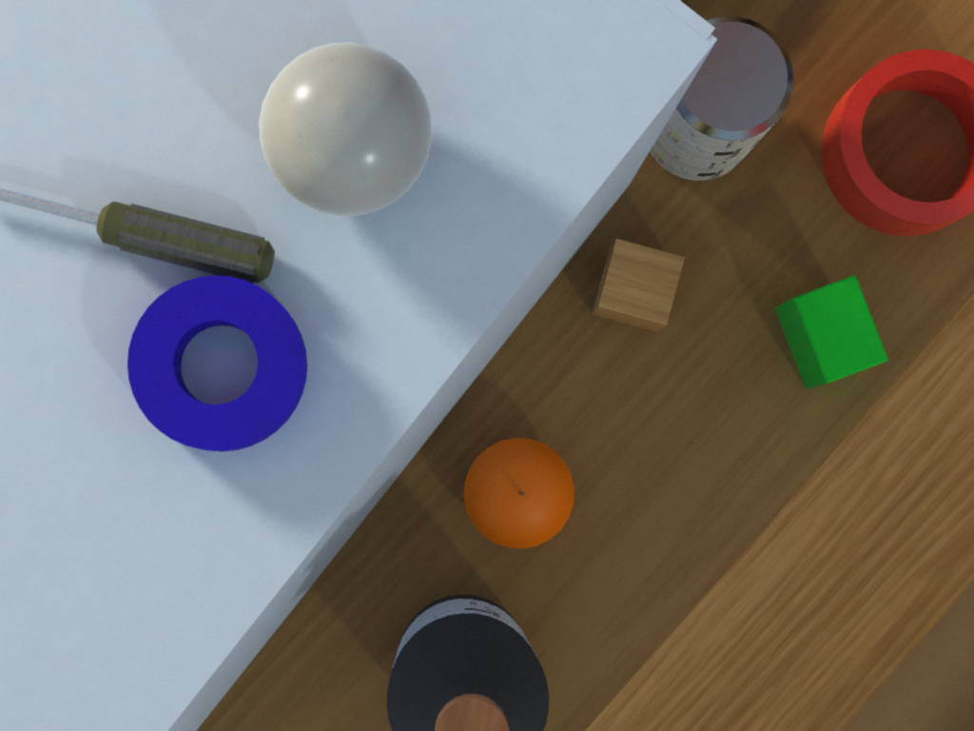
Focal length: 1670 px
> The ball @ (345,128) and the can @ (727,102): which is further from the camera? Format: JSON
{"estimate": "can"}
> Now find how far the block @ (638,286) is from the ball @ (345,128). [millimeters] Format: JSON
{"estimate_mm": 375}
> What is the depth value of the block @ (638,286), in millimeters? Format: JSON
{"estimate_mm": 944}
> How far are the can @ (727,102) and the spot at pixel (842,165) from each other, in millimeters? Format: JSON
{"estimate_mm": 115}
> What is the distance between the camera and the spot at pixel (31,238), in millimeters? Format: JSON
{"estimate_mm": 655}
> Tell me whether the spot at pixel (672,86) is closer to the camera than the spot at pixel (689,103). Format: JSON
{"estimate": true}
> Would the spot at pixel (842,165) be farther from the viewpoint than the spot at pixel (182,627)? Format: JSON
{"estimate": true}
